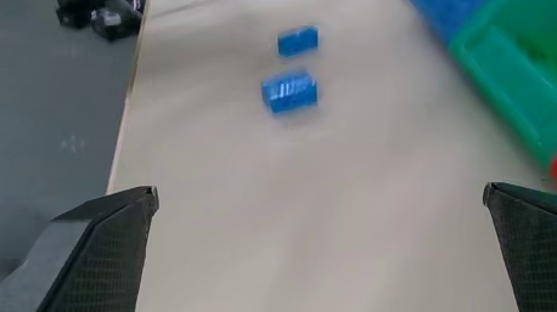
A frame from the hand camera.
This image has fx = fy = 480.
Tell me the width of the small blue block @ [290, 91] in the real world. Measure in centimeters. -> 2.3
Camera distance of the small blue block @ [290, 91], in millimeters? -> 299
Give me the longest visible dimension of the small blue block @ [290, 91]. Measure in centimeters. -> 3.4
